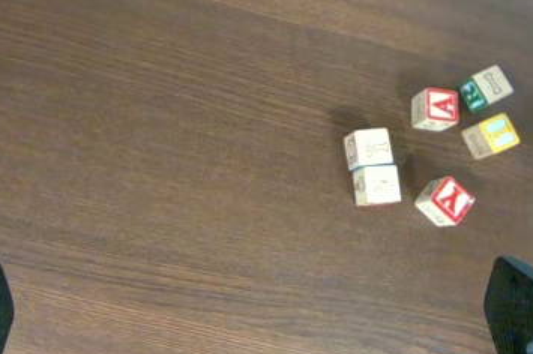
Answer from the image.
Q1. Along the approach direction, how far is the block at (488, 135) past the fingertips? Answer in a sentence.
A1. The block at (488, 135) lies ahead of the gripper tips, along the gripper axis, by 0.311 metres.

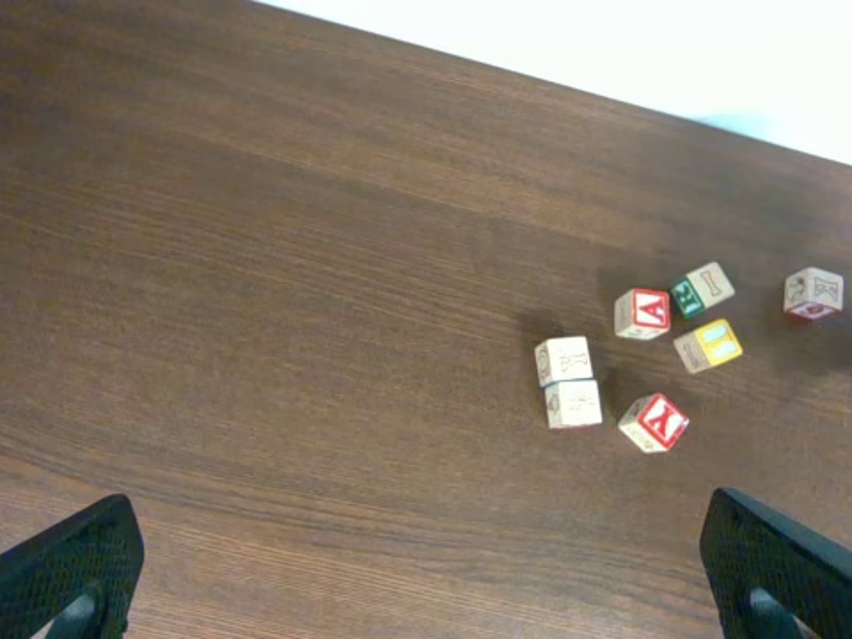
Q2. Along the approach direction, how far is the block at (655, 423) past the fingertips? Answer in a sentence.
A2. The block at (655, 423) lies ahead of the gripper tips, along the gripper axis, by 0.265 metres.

